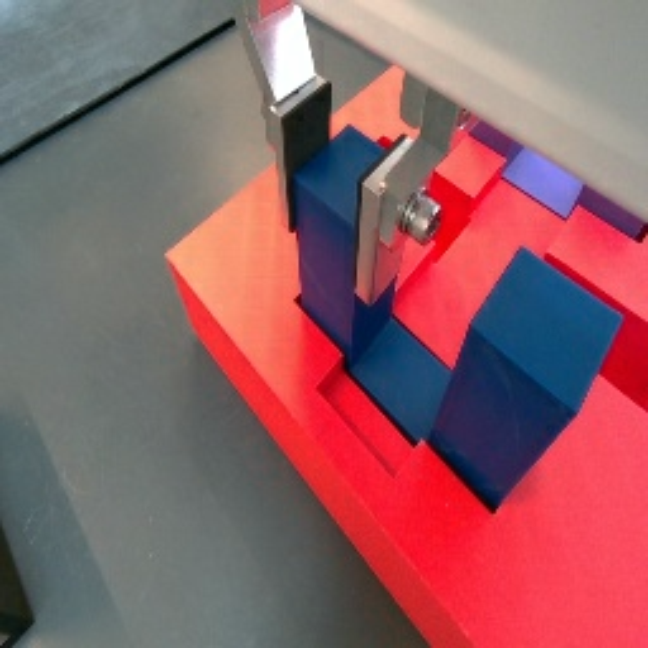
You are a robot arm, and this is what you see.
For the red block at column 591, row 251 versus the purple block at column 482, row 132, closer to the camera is the red block.
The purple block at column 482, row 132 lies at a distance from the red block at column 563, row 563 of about 17.4 centimeters.
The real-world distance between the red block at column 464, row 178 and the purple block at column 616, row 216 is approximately 7.5 centimeters.
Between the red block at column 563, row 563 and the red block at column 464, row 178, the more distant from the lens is the red block at column 464, row 178.
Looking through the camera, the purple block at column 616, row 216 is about 19.6 centimeters away.
